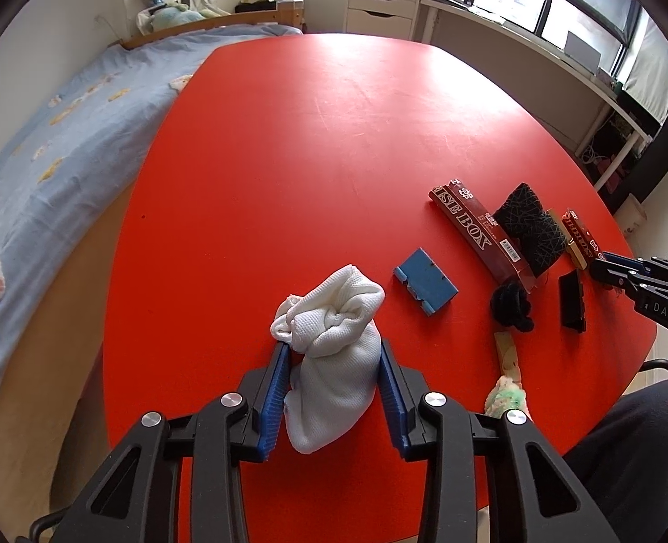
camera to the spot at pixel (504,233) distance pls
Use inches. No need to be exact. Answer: 6
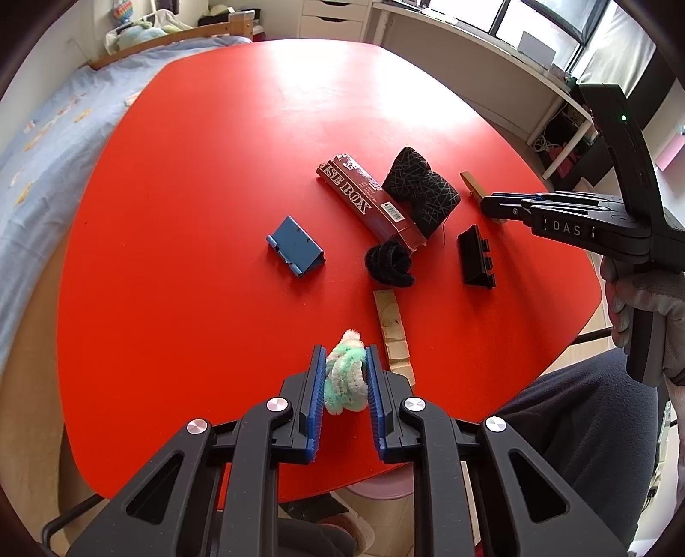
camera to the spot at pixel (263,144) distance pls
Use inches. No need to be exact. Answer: 8
